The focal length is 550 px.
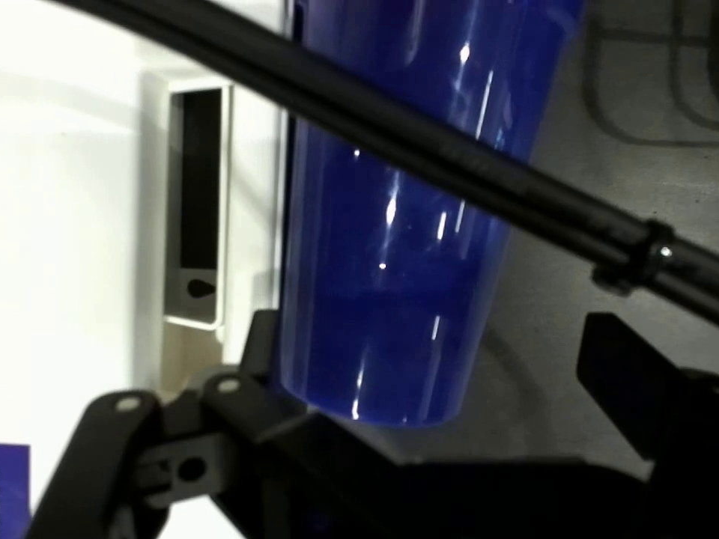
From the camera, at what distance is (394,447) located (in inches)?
8.88

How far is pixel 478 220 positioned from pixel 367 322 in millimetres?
42

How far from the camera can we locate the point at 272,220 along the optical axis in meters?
0.177

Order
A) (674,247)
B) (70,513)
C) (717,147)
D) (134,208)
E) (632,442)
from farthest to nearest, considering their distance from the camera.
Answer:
1. (717,147)
2. (134,208)
3. (632,442)
4. (674,247)
5. (70,513)

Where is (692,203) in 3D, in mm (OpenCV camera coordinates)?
(130, -26, 222)

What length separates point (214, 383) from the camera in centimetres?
11.2

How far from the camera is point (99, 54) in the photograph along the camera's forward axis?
0.520ft

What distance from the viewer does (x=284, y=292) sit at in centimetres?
17.7

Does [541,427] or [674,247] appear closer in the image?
[674,247]

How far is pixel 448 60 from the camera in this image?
0.466ft

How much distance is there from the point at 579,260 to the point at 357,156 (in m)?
0.119

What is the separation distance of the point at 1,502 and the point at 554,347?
0.658 feet

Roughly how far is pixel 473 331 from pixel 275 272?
0.215ft

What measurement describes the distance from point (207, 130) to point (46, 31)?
0.055 meters

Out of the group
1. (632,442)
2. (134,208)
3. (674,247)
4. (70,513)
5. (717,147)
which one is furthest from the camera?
(717,147)

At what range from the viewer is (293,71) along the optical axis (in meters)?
0.101

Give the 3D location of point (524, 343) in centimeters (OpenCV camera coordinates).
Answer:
(6.6, 3.0, 22.5)

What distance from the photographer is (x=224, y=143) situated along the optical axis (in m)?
0.173

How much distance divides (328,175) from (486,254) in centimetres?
5.1

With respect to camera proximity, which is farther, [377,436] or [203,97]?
[377,436]

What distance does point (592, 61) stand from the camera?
0.219 meters

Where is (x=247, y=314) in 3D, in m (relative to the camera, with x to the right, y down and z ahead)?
(-0.037, 0.015, 0.177)

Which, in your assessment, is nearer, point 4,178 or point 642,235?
point 642,235
